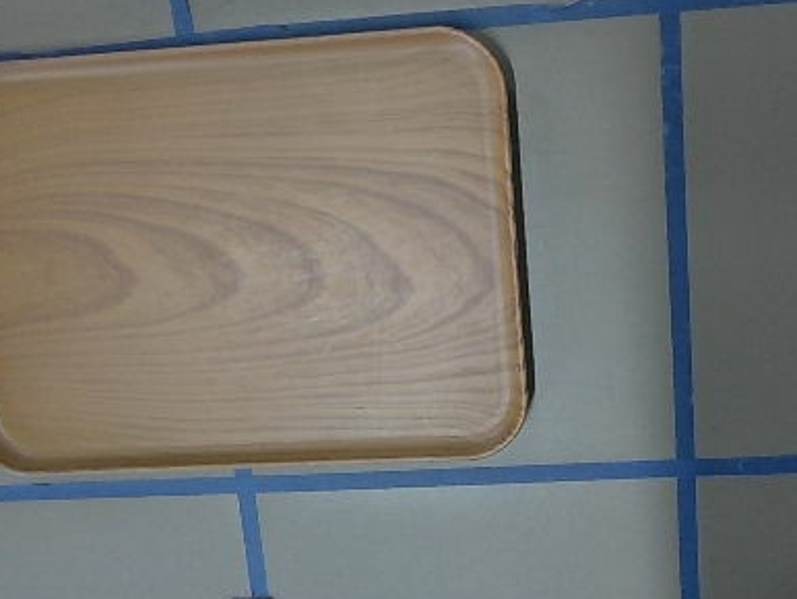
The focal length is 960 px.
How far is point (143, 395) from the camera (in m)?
0.531
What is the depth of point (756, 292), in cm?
49.1
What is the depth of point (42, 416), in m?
0.538
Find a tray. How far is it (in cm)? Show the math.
Position in the image: (224, 253)
Opposite edges: (208, 48), (236, 460)
Apparent size = √((236 − 208)² + (460 − 48)²) = 413 px
True size ≈ 22.3 cm
Depth = focal length × true size / apparent size = 960 × 22.3 / 413 = 51.8 cm
